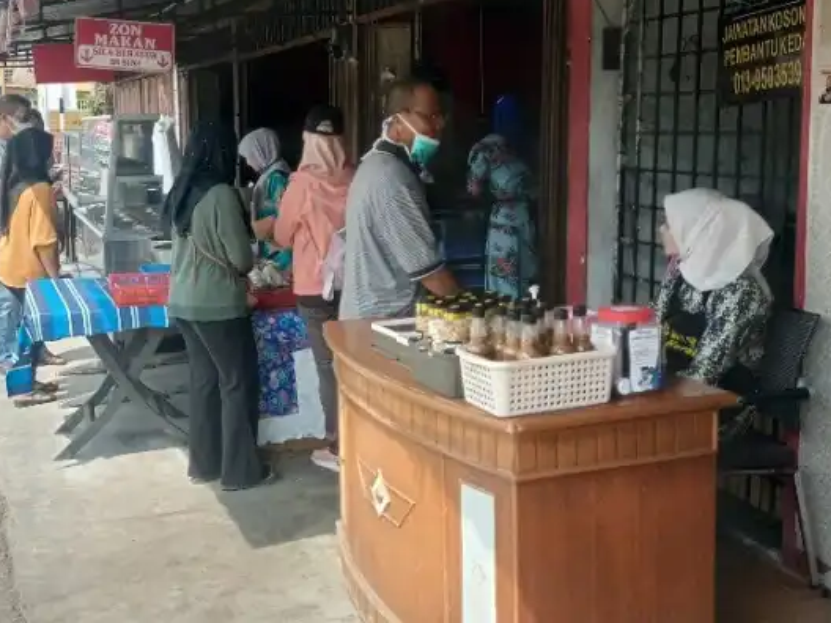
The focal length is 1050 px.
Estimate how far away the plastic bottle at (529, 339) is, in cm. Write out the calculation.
Edges: (529, 314), (526, 359)
Real size ≈ 12.1 cm
Apparent size = √((529 - 526)² + (359 - 314)²) = 45 px
Depth = focal length × real size / apparent size = 1050 × 12.1 / 45 = 282.3 cm
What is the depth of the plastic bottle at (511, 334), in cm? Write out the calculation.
Edges: (513, 309), (509, 360)
Real size ≈ 13.7 cm
Apparent size = √((513 - 509)² + (360 - 309)²) = 51 px
Depth = focal length × real size / apparent size = 1050 × 13.7 / 51 = 282.1 cm
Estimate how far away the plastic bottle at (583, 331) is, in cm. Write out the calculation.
Edges: (578, 305), (583, 351)
Real size ≈ 12.7 cm
Apparent size = √((583 - 578)² + (351 - 305)²) = 46 px
Depth = focal length × real size / apparent size = 1050 × 12.7 / 46 = 289.9 cm
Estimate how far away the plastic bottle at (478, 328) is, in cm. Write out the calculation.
Edges: (478, 304), (478, 356)
Real size ≈ 14.1 cm
Apparent size = 356 - 304 = 52 px
Depth = focal length × real size / apparent size = 1050 × 14.1 / 52 = 284.7 cm
